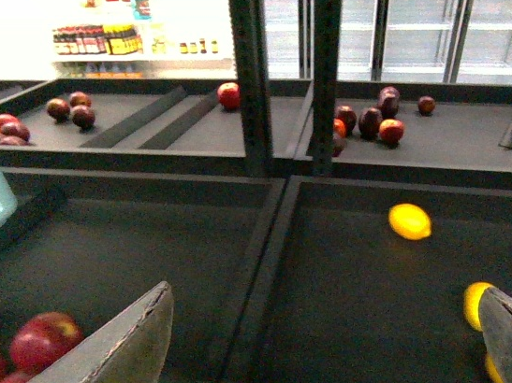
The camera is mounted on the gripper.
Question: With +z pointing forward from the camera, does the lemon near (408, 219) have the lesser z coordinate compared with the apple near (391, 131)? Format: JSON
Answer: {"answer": "yes"}

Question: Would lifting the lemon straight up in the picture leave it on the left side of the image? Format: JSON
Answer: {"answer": "no"}

